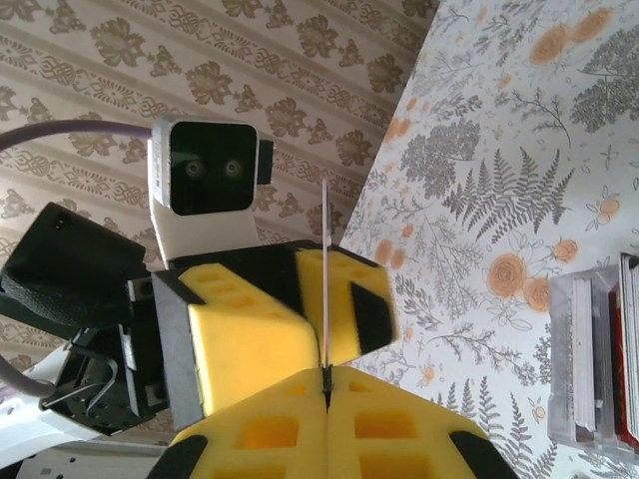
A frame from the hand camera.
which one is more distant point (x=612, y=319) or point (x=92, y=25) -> Point (x=92, y=25) is the farther one.
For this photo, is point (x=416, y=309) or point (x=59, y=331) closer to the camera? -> Point (x=59, y=331), by the look of it.
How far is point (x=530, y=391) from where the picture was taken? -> Its depth is about 30.1 centimetres.
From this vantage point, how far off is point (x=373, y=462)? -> I'd say 5.6 centimetres.
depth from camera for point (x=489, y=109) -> Its depth is about 44.1 centimetres.
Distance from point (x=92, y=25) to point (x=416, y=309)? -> Straight line: 59.4 centimetres.
